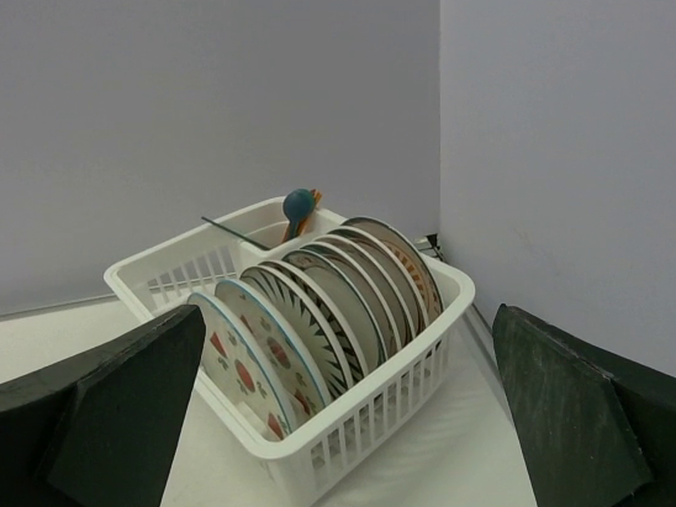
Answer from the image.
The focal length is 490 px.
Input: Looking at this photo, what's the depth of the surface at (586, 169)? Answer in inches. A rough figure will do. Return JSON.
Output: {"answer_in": 18}
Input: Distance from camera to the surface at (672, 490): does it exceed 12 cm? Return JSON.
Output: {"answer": false}
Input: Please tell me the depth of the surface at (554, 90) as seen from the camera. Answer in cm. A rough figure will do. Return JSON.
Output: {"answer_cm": 47}
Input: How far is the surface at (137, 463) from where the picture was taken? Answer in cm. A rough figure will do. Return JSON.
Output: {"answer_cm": 11}
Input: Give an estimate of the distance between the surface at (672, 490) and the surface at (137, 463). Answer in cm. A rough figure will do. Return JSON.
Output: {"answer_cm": 10}
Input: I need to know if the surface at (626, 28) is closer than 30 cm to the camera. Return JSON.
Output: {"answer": false}
